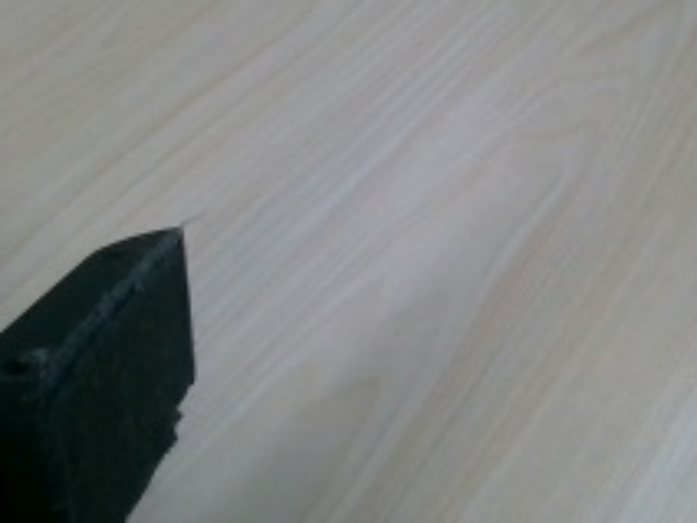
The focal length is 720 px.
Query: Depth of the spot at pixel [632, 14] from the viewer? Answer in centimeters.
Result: 32.2cm
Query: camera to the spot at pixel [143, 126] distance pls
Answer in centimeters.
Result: 29.3cm
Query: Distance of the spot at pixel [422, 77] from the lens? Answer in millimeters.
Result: 304mm
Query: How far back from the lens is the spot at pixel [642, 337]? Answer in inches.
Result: 9.9in
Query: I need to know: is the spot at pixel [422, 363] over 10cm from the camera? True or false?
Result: true
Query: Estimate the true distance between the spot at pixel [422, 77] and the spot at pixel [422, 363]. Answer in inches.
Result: 5.0in
